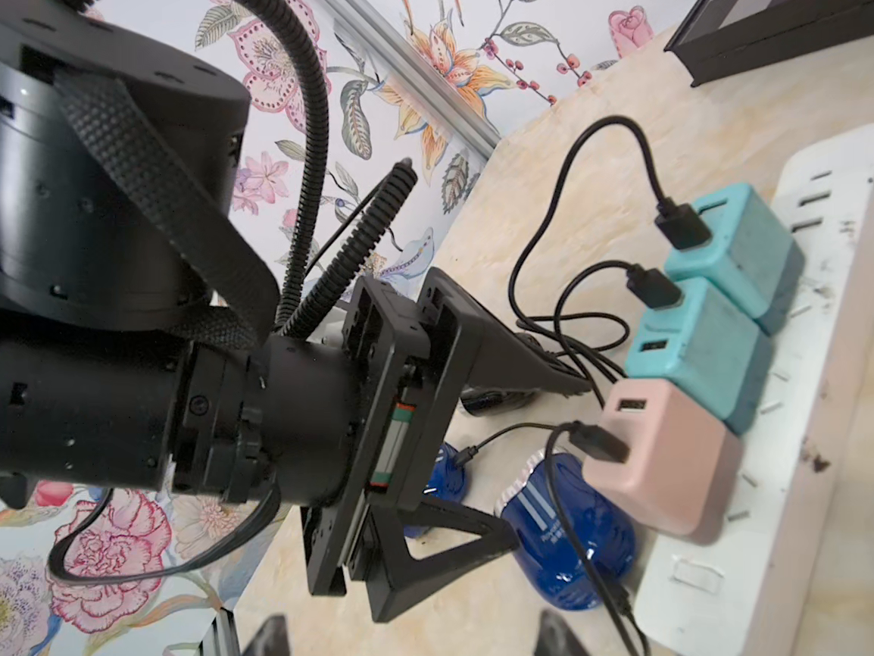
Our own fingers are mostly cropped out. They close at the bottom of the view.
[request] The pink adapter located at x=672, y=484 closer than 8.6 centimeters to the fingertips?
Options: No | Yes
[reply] No
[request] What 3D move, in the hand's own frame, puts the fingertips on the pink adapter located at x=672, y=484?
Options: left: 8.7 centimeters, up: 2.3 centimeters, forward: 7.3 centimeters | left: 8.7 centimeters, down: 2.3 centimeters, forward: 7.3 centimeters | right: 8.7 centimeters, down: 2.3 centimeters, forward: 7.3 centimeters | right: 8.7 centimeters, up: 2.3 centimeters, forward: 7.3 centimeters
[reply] right: 8.7 centimeters, down: 2.3 centimeters, forward: 7.3 centimeters
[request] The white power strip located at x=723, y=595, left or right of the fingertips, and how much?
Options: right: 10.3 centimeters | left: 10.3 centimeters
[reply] right: 10.3 centimeters
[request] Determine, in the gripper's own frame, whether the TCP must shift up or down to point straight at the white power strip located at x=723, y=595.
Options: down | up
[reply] down
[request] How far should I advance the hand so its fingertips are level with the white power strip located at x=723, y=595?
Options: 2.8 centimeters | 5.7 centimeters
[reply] 5.7 centimeters
